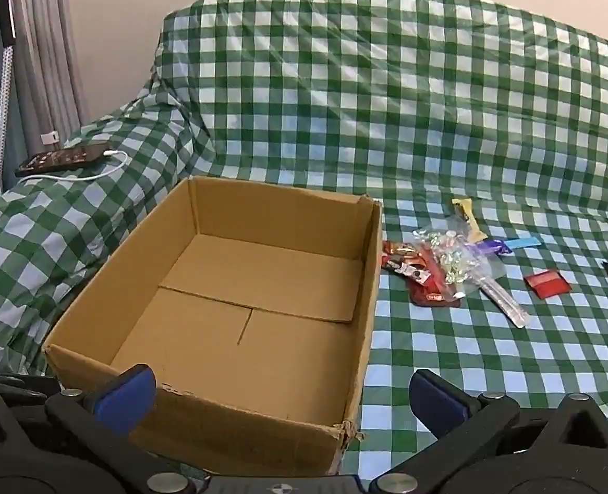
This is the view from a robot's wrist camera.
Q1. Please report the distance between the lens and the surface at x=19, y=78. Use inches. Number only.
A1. 26.6

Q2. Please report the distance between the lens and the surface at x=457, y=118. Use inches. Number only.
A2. 28.2

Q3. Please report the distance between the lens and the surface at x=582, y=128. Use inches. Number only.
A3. 26.4

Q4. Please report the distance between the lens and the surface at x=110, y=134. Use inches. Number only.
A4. 24.0

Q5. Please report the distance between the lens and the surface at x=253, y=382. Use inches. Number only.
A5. 14.9

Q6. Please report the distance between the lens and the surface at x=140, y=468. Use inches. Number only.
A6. 2.2

